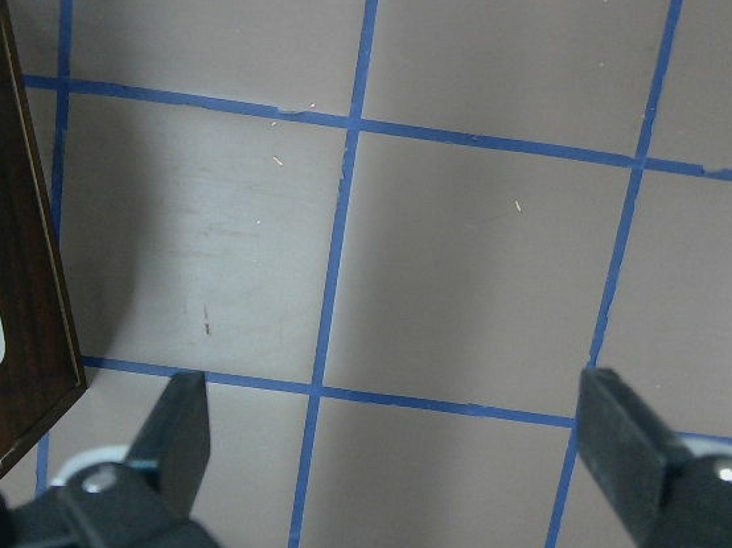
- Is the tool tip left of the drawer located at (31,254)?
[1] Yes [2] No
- 2
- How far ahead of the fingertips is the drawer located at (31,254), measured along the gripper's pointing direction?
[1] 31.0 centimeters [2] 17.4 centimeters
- 1
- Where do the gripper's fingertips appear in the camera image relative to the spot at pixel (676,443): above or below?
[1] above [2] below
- 1
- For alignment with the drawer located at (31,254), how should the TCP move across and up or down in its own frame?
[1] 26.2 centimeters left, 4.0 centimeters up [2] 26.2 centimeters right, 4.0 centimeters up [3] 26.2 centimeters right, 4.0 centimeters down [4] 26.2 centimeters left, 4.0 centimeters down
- 4
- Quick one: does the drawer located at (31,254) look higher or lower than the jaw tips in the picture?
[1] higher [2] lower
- 1
